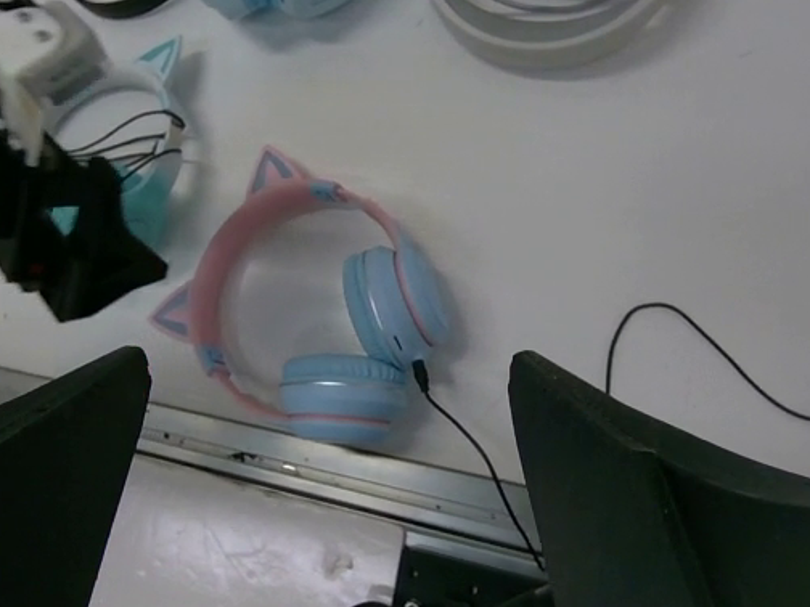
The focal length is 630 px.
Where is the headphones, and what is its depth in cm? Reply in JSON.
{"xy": [341, 399], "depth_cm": 39.9}
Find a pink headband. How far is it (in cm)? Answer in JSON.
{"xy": [283, 193], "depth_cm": 49.3}
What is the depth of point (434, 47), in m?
0.51
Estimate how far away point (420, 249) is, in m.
0.48
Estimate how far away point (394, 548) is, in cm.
43.3
